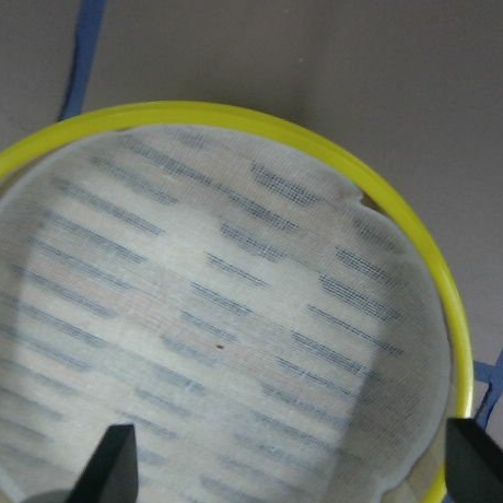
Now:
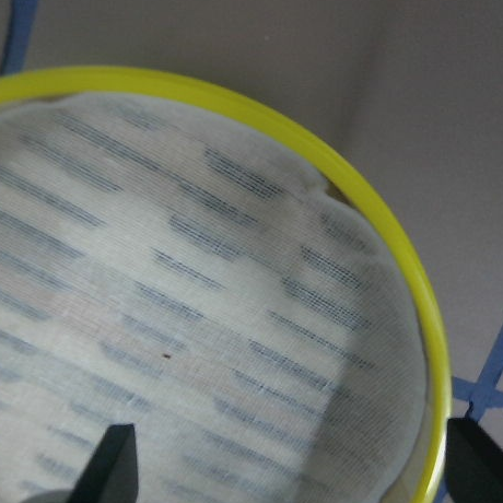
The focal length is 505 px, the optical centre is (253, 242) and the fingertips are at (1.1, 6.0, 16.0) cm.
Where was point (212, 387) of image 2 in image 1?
[260, 373]
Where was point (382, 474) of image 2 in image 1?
[411, 446]
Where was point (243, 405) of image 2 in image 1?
[287, 388]
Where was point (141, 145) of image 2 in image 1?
[196, 163]
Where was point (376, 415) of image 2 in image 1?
[406, 395]
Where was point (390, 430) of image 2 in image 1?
[419, 408]
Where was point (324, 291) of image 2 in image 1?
[357, 287]
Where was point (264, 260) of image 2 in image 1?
[304, 261]
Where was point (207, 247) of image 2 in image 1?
[254, 251]
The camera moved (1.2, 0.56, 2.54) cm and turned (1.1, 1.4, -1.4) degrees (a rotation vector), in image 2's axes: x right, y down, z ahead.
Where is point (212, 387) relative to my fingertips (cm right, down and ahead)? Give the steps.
Match in image 1: (260, 373)
Lens distortion: small
With the camera's turn undone = (260, 373) rotated by (-1.1, -1.4, 1.4) degrees = (244, 383)
Disparity in x = 244 - 212 = 32 px
Pixels from centre = 244 - 253 = -9 px
Depth = (focal length * move right - pixels from centre * move ahead) / disparity = (505 * 1.2 - (-9) * 2.54) / 32 = (606 - (-22.86)) / 32 = 628.86 / 32 = 19.7 cm
Right of the camera = (x - centre x) * depth / focal length = (212 - 253) * 19.7 / 505 = -1.6 cm
Down from the camera = (y - centre y) * depth / focal length = (387 - 242) * 19.7 / 505 = 5.7 cm
Offset = (right, down, depth) - fingertips = (-1.6, 5.7, 19.7) - (1.1, 6.0, 16.0) = (-2.7, -0.3, 3.7) cm
Between the fingers? no
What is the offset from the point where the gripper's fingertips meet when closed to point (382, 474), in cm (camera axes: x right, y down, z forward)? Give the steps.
Match in image 1: (411, 446)
Lens distortion: small
With the camera's turn undone = (411, 446) rotated by (-1.1, -1.4, 1.4) degrees = (394, 460)
Disparity in y = 460 - 474 = -14 px
Pixels from centre = 460 - 242 = 218 px
Depth = (focal length * move down - pixels from centre * move ahead) / disparity = (505 * 0.56 - 218 * 2.54) / (-14) = (282.8 - 553.72) / (-14) = -270.92 / (-14) = 19.4 cm
Right of the camera = (x - centre x) * depth / focal length = (382 - 253) * 19.4 / 505 = 5.0 cm
Down from the camera = (y - centre y) * depth / focal length = (474 - 242) * 19.4 / 505 = 8.9 cm
Offset = (right, down, depth) - fingertips = (5.0, 8.9, 19.4) - (1.1, 6.0, 16.0) = (3.9, 2.9, 3.4) cm
Between the fingers? no
